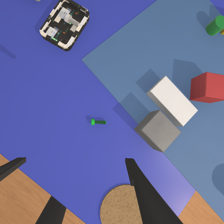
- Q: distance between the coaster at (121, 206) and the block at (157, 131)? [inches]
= 6.5
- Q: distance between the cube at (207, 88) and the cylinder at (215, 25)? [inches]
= 6.1
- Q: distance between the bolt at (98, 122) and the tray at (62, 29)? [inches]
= 8.1
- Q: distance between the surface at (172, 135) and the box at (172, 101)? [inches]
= 2.8
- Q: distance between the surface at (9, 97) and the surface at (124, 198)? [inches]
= 11.7
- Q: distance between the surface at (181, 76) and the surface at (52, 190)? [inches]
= 14.1
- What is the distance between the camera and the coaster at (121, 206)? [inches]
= 12.1
